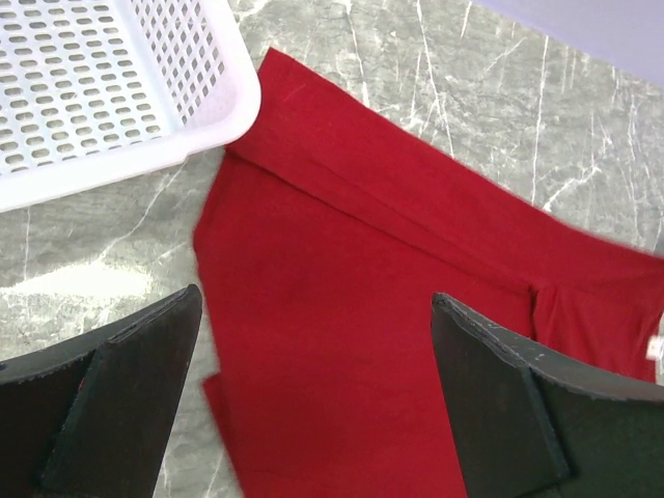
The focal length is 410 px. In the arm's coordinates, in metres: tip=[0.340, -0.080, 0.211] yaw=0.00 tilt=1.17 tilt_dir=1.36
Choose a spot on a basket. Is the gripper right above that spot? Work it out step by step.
Basket: pixel (118, 88)
Where the gripper would land: (215, 326)
Error right in the picture ≈ -0.091 m
Error up in the picture ≈ 0.179 m
Picture right, in the arm's axes = (cos(yaw), sin(yaw)) = (cos(0.00), sin(0.00)) = (1.000, 0.000)
Picture up, in the arm's axes = (-sin(yaw), cos(yaw)) = (0.000, 1.000)
Move = error right × picture right + error up × picture up = -0.091 × (1.000, 0.000) + 0.179 × (0.000, 1.000) = (-0.091, 0.179) m
New position = tip + move = (0.340, -0.080) + (-0.091, 0.179) = (0.249, 0.099) m
Length of the move = √((-0.091)² + 0.179²) = 0.201 m
Lined up (within 0.02 m)? 0.201 ≥ 0.02, so no
